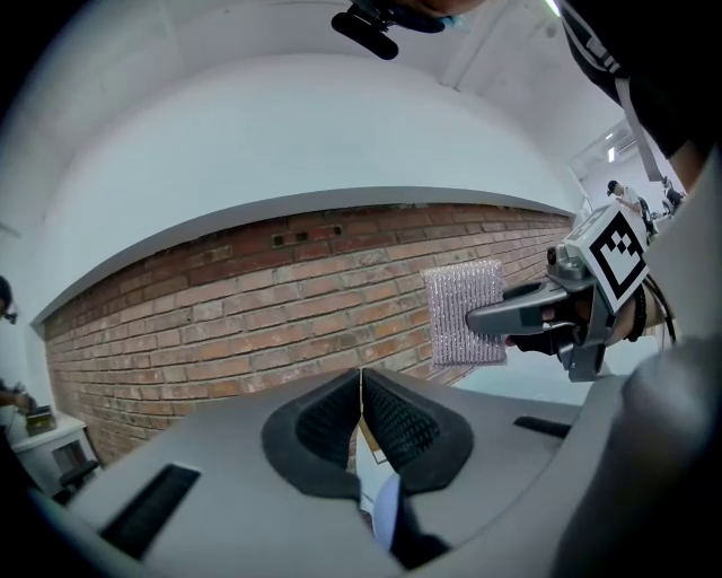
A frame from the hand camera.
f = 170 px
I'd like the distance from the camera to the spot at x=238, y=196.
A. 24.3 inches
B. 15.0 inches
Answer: B.
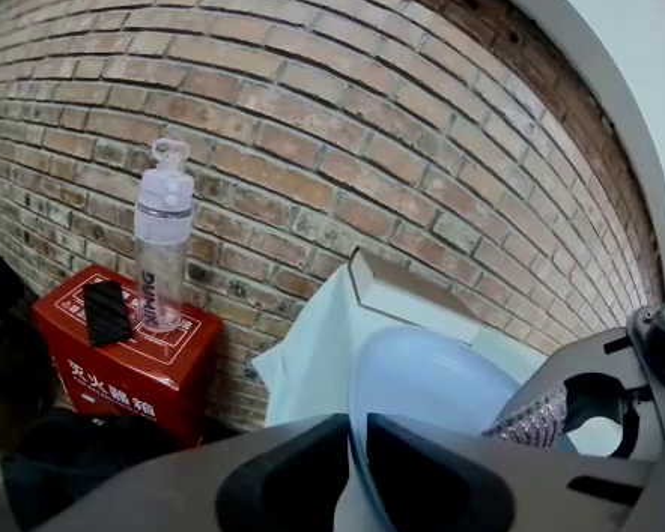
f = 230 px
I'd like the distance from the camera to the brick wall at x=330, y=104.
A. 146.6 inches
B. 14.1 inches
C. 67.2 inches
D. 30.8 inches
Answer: B.
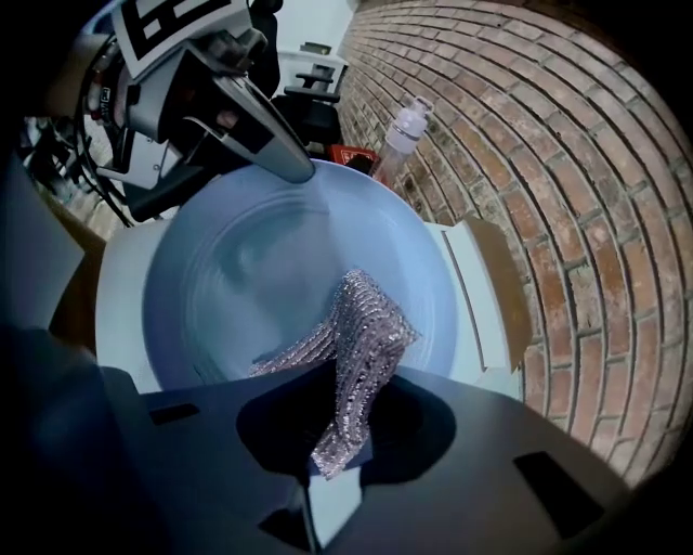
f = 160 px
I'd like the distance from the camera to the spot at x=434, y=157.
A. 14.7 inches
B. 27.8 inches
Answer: A.
